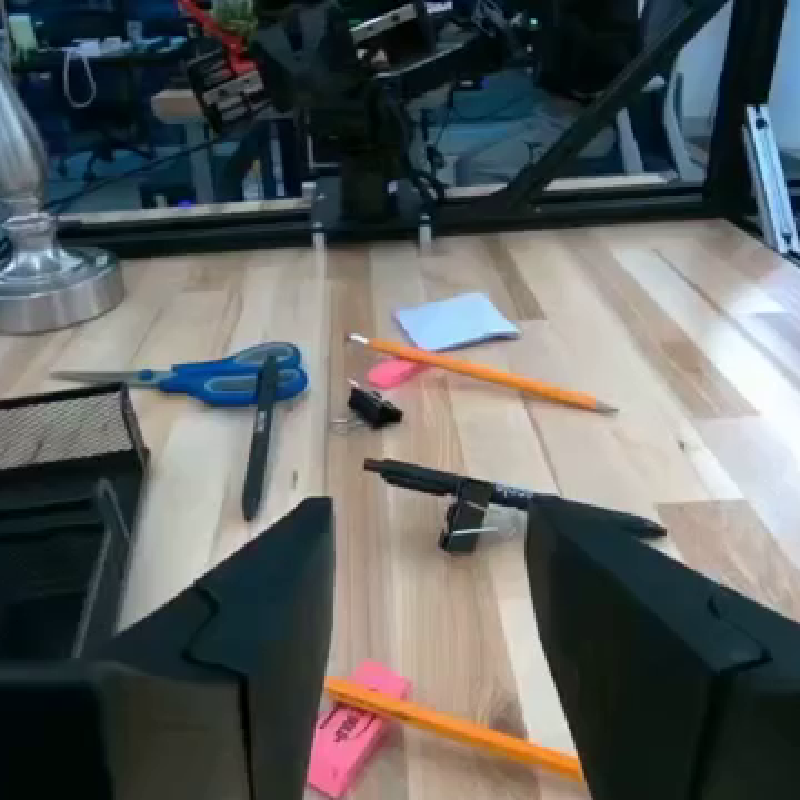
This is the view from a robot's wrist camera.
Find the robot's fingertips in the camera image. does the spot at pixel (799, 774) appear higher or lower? Lower.
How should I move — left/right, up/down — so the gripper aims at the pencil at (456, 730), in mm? 20 mm right; 132 mm down.
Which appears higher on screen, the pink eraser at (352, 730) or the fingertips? The fingertips.
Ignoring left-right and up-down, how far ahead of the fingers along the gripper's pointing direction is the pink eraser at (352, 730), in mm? 102 mm.
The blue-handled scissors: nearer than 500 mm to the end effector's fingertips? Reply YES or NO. YES.
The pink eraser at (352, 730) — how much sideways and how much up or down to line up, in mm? 16 mm left; 137 mm down.
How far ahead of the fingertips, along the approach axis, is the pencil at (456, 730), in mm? 97 mm.
